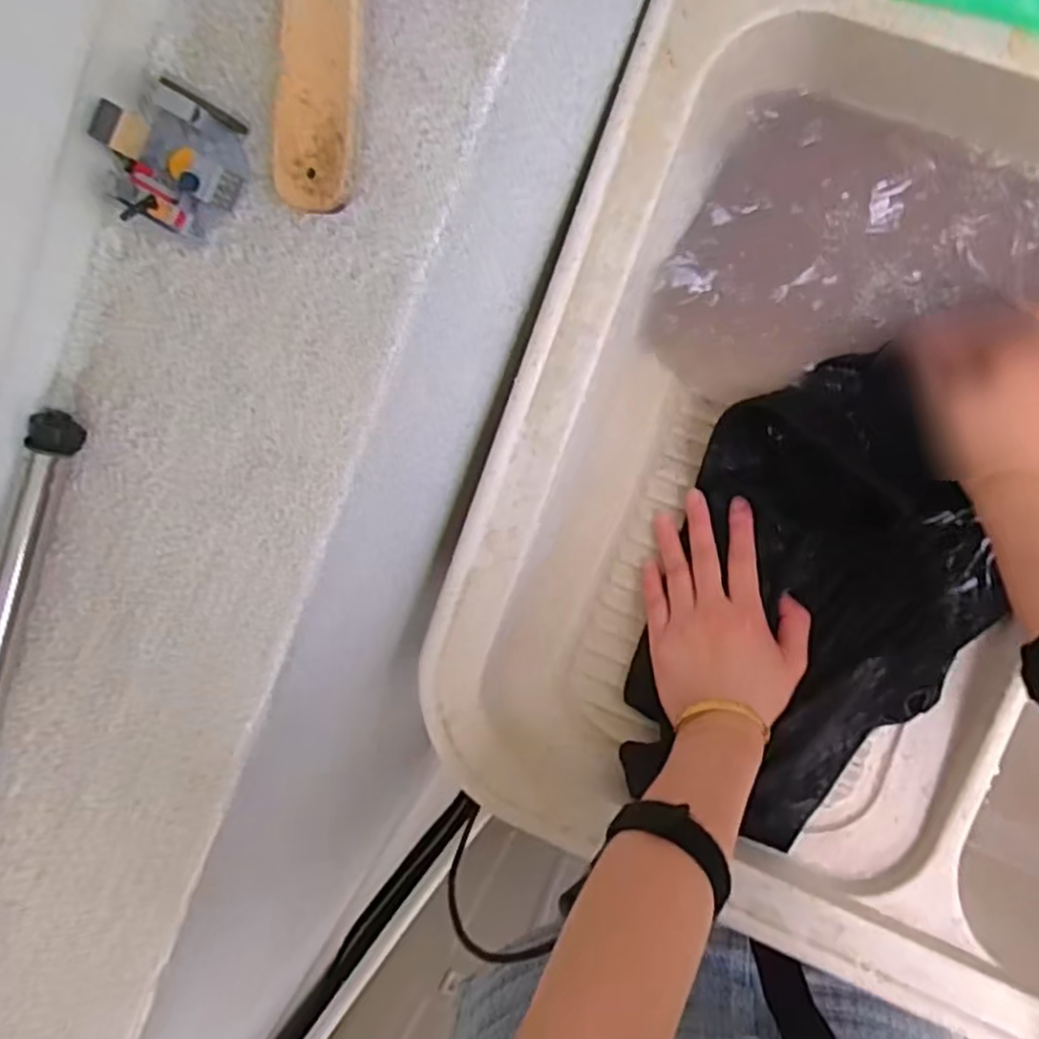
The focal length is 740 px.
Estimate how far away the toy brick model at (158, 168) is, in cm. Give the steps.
Edge pixels: (168, 76), (168, 230)
True size ~ 6.5 cm
Apparent size = 230 - 76 = 154 px
Distance = focal length * true size / apparent size = 740 * 6.5 / 154 = 31.2 cm
